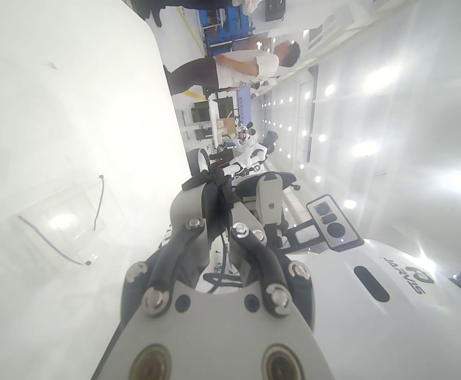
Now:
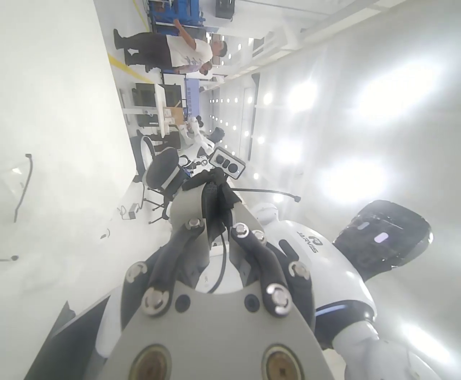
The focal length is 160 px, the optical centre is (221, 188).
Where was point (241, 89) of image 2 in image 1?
[296, 87]
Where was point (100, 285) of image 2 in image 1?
hidden
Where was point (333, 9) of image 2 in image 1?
out of view
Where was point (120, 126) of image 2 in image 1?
[178, 142]
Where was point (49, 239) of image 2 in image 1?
[119, 244]
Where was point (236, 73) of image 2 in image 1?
[289, 71]
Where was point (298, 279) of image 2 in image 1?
on the gripper
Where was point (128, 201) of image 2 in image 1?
hidden
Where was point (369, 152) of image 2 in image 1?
out of view
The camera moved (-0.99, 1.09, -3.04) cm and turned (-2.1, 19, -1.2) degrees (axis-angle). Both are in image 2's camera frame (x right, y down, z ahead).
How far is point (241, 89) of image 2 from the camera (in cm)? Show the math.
Match in image 1: (296, 87)
Lens distortion: small
Corrected for the turn = (296, 87) rotated by (2.1, -19, 1.2) degrees = (241, 89)
Parallax in x = 241 - 241 = 0 px, too small to triangulate
Depth by eye ~ 593.2 cm
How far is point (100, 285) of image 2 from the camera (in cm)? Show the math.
Match in image 1: hidden, so can't triangulate
Depth by eye ~ 152.9 cm
